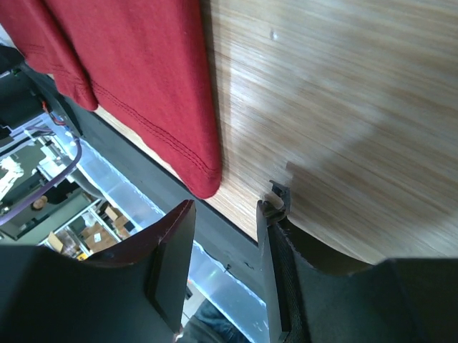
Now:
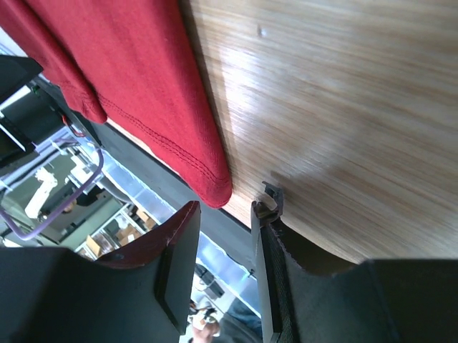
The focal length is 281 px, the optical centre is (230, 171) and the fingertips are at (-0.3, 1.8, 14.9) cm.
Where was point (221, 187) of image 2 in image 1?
[211, 178]
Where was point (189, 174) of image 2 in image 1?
[180, 165]
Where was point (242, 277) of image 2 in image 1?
[218, 273]
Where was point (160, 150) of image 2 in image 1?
[153, 140]
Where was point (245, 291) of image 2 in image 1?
[217, 290]
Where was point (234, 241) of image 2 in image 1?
[214, 236]
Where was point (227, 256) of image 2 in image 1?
[204, 252]
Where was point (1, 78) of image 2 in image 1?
out of view
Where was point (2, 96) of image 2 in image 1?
out of view
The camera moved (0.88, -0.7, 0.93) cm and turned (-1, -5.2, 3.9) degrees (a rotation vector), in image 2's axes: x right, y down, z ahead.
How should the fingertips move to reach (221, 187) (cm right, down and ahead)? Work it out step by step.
Match in image 1: (211, 178)
Lens distortion: small
Corrected for the turn = (211, 178) rotated by (1, 5.2, -3.9) degrees = (237, 173)
Parallax in x = 237 - 221 = 16 px
Pixels from centre = 237 - 230 = 7 px
Depth = (focal length * move right - pixels from centre * move ahead) / parallax = (281 * 0.88 - 7 * 0.93) / 16 = (247.28 - 6.51) / 16 = 240.77 / 16 = 15.0 cm
Right of the camera = (x - centre x) * depth / focal length = (221 - 230) * 15.0 / 281 = -0.5 cm
Down from the camera = (y - centre y) * depth / focal length = (187 - 171) * 15.0 / 281 = 0.9 cm
Offset = (right, down, depth) - fingertips = (-0.5, 0.9, 15.0) - (-0.3, 1.8, 14.9) = (-0.2, -0.9, 0.1) cm
Is that point where the fingertips would close? maybe
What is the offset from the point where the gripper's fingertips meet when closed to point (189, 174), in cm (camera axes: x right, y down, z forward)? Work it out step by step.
Match in image 1: (180, 165)
Lens distortion: small
Corrected for the turn = (180, 165) rotated by (1, 5.2, -3.9) degrees = (205, 163)
Parallax in x = 205 - 189 = 16 px
Pixels from centre = 205 - 230 = -25 px
Depth = (focal length * move right - pixels from centre * move ahead) / parallax = (281 * 0.88 - (-25) * 0.93) / 16 = (247.28 - (-23.25)) / 16 = 270.53 / 16 = 16.9 cm
Right of the camera = (x - centre x) * depth / focal length = (189 - 230) * 16.9 / 281 = -2.5 cm
Down from the camera = (y - centre y) * depth / focal length = (174 - 171) * 16.9 / 281 = 0.2 cm
Offset = (right, down, depth) - fingertips = (-2.5, 0.2, 16.9) - (-0.3, 1.8, 14.9) = (-2.2, -1.6, 2.0) cm
Is that point where the fingertips would close? no
